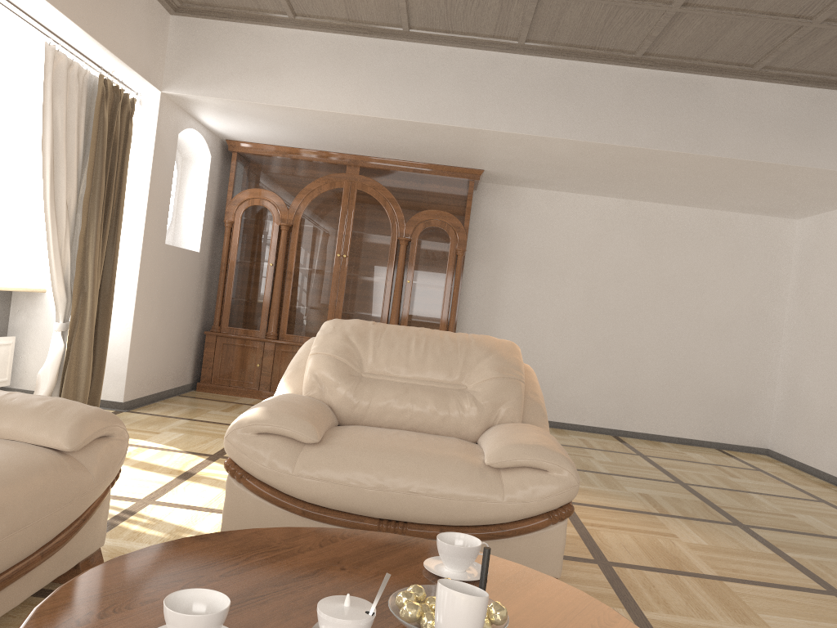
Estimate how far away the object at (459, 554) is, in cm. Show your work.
Endpoints: (437, 545), (482, 545)
Real size ≈ 10.5 cm
Size in pixels = 482 - 437 = 45 px
Focal length ≈ 720 px
Distance = focal length · real size / size in pixels = 720 · 10.5 / 45 = 168.0 cm
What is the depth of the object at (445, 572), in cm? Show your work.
Endpoints: (423, 565), (480, 572)
Real size ≈ 13.1 cm
Size in pixels = √((480 - 423)² + (572 - 565)²) = 57 px
Distance = focal length · real size / size in pixels = 720 · 13.1 / 57 = 165.5 cm
